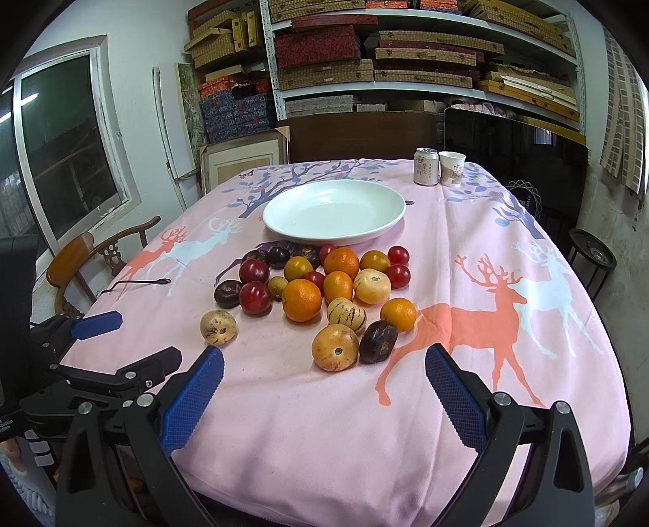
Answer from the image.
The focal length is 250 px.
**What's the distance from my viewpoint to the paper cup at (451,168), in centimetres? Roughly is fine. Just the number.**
52

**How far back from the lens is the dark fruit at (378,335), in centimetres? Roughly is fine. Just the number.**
21

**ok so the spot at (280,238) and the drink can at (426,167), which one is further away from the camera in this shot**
drink can at (426,167)

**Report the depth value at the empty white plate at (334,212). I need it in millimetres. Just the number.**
473

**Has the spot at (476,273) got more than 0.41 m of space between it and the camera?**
no

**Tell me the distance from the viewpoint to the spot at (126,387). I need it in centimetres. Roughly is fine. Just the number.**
9

